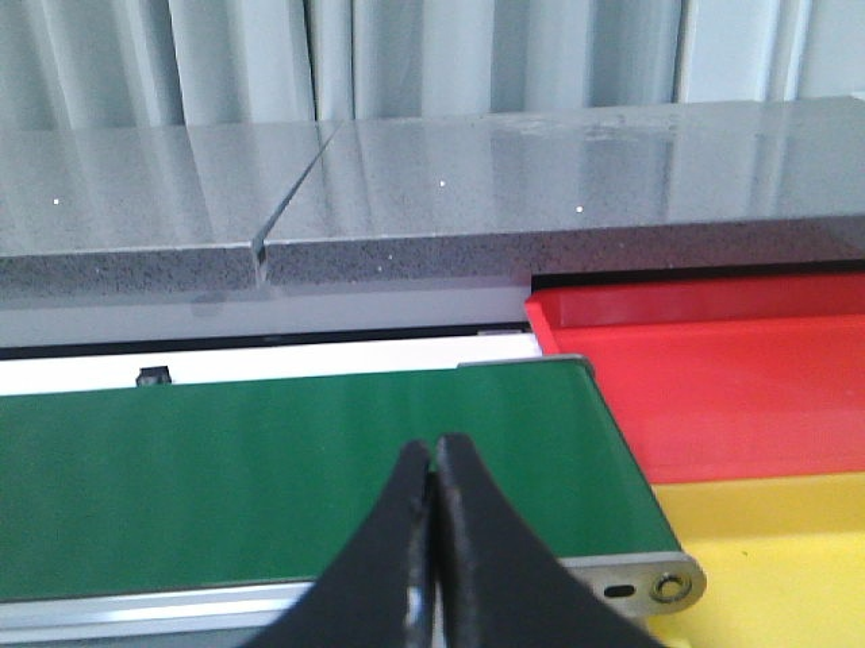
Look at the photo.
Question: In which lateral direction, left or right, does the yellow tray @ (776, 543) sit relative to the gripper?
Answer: right

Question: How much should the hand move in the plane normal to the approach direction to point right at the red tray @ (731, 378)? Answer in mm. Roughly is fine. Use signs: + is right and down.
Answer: +215, +142

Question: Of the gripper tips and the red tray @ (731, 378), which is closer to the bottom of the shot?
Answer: the gripper tips

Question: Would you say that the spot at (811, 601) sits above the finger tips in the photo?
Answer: no

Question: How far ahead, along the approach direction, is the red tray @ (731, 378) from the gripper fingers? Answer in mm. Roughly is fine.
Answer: 327

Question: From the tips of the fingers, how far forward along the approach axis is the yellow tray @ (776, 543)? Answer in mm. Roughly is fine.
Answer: 166

